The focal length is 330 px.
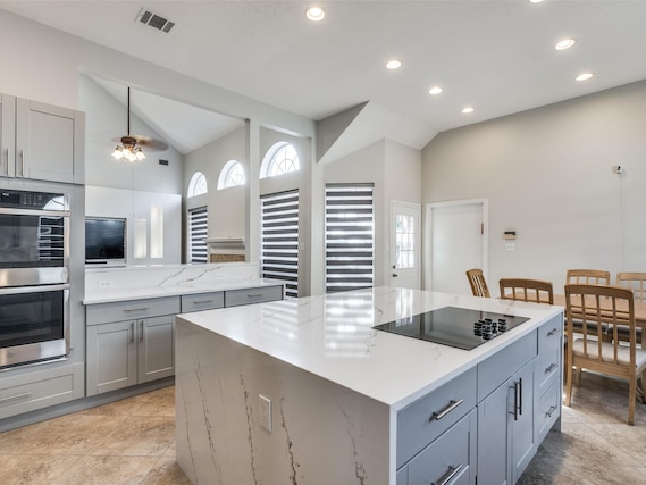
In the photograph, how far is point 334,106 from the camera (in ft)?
14.3

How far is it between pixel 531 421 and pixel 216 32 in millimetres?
3588

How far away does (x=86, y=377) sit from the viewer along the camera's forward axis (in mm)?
2544

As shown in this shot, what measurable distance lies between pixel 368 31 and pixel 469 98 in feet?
6.65

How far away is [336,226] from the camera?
5.07 meters

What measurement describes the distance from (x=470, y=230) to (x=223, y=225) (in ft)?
13.8

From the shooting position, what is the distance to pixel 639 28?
2876 mm

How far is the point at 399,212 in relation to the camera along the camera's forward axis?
522 centimetres

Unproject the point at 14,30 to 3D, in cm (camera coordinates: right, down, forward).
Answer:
(-238, -164, 251)

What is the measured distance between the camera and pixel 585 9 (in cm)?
259

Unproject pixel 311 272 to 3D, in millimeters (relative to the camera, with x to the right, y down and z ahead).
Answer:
(-170, 436, 4858)

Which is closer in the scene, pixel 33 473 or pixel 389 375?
pixel 389 375

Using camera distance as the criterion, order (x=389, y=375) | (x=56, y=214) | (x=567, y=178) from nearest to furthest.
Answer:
1. (x=389, y=375)
2. (x=56, y=214)
3. (x=567, y=178)

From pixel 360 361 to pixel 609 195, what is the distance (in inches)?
179

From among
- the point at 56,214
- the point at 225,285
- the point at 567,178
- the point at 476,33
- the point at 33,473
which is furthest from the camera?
the point at 567,178

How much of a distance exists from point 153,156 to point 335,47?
134 inches

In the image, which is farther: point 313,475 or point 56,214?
point 56,214

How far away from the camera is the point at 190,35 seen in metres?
2.82

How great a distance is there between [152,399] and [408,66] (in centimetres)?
396

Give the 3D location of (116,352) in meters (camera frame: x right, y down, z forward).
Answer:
(-1.70, 0.90, 2.67)

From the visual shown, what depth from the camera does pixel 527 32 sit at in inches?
112

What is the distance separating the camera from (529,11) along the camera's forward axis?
259 cm

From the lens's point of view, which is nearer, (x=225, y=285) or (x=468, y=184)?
(x=225, y=285)
